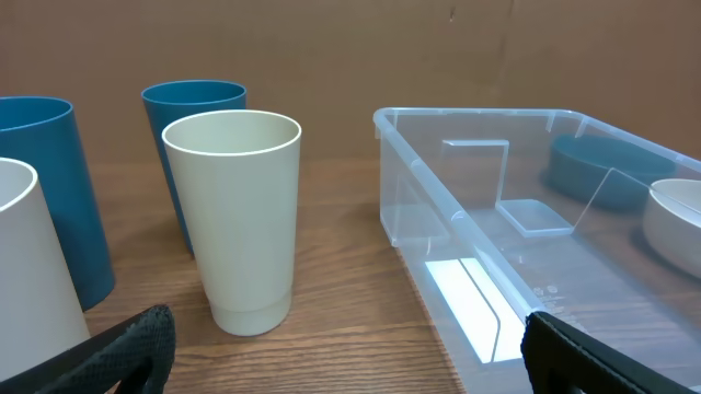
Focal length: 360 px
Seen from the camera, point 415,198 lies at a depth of 12.7 inches.
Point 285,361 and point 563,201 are 16.0 inches apart.
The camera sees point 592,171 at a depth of 16.7 inches.
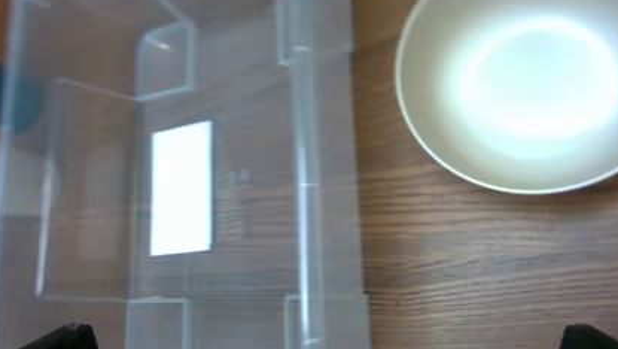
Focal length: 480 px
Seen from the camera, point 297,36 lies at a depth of 11.1 inches.
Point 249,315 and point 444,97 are 9.5 inches apart.
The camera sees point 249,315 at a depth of 16.3 inches.
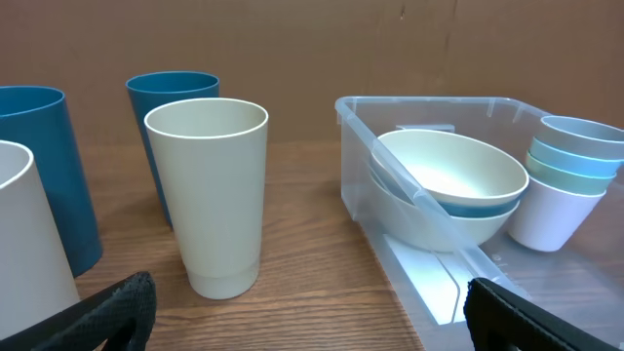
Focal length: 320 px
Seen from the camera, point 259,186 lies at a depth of 10.0 inches.
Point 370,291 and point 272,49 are 16.4 inches apart.
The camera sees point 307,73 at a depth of 22.2 inches.
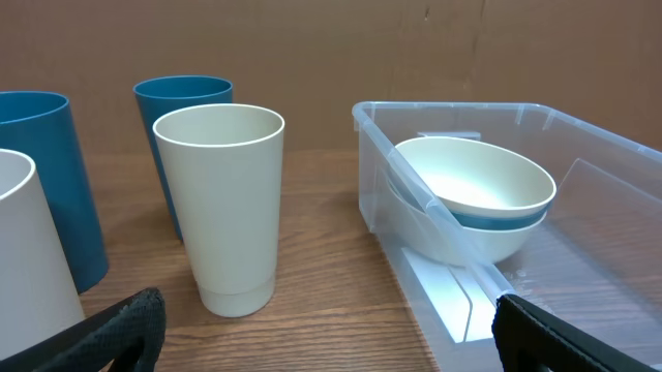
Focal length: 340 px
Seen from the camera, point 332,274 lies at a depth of 13.7 inches.
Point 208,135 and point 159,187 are 9.9 inches apart.
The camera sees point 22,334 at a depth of 6.5 inches.
